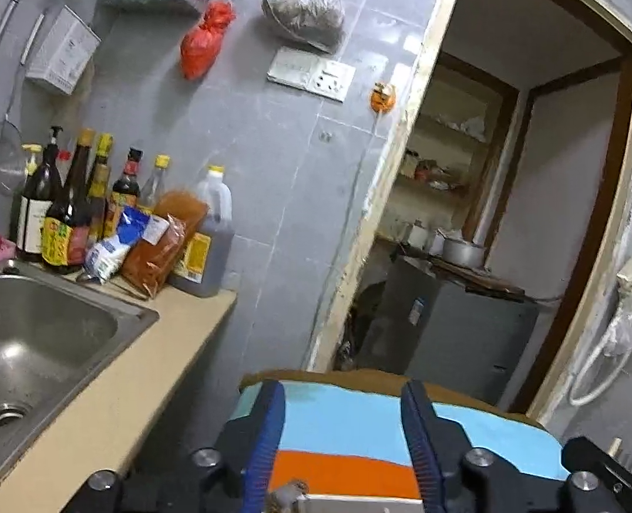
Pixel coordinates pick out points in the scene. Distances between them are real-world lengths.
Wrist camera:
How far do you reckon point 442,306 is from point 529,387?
41.0cm

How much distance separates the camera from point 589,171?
113.9cm

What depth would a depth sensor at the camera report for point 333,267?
78.5cm

